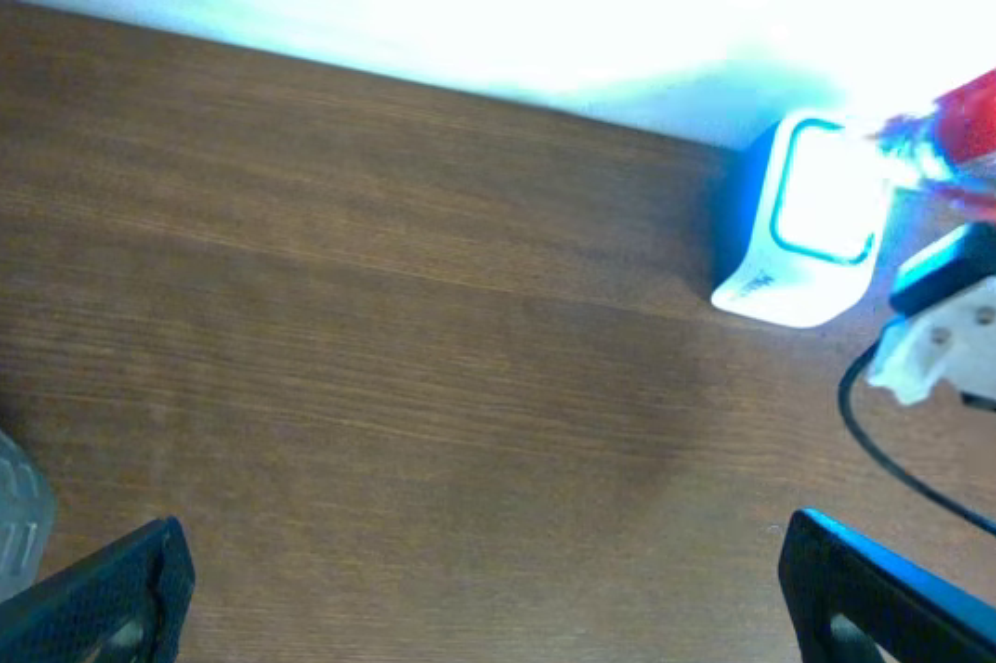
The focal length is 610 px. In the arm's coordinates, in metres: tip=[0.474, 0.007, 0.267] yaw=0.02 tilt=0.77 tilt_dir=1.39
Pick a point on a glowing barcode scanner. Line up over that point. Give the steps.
Glowing barcode scanner: pixel (799, 225)
Going straight down, the gripper lands at: (399, 529)
Offset right in the image ≈ 0.239 m
Offset up in the image ≈ 0.186 m
Image right, in the arm's axes = (cos(yaw), sin(yaw)) = (cos(0.02), sin(0.02)) = (1.000, 0.020)
Image up, in the arm's axes = (-sin(yaw), cos(yaw)) = (-0.020, 1.000)
Move = offset right × image right + offset up × image up = 0.239 × (1.000, 0.020) + 0.186 × (-0.020, 1.000) = (0.235, 0.191) m
New position = tip + move = (0.474, 0.007) + (0.235, 0.191) = (0.709, 0.198) m
Distance to move = √(0.235² + 0.191²) = 0.303 m
Lined up to begin with (within 0.02 m)? 0.303 ≥ 0.02, so no
